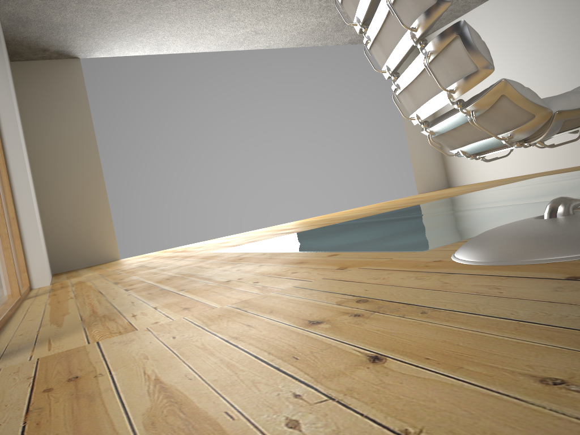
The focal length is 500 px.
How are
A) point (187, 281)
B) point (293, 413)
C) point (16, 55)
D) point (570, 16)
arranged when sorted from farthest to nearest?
point (570, 16)
point (16, 55)
point (187, 281)
point (293, 413)

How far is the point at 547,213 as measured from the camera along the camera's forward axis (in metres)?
1.27

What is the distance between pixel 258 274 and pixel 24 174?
2706 millimetres

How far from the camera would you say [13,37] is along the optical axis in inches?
199

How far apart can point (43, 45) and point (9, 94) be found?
1965 millimetres

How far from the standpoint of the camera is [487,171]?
743 cm

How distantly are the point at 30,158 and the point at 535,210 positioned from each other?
535 cm

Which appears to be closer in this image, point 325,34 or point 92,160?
point 92,160

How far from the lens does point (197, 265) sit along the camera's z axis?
2.78 m

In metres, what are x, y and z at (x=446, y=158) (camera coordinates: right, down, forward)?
(2.54, -0.72, 8.14)

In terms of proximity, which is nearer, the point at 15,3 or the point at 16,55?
the point at 15,3

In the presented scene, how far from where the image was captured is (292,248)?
263 cm

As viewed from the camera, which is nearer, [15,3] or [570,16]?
[15,3]

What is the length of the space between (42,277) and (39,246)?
229 millimetres

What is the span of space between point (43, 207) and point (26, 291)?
273 cm

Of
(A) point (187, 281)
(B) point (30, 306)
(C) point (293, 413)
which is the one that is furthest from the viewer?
(B) point (30, 306)

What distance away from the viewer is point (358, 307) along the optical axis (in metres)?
0.99

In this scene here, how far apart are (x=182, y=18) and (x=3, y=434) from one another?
5354 mm

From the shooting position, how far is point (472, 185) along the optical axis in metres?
6.96

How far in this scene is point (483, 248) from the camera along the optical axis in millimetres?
1216

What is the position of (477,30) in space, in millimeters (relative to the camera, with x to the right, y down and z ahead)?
(2672, -2441, 7144)

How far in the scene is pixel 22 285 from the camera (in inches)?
132

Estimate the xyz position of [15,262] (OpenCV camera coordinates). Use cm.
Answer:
(-172, 38, 315)
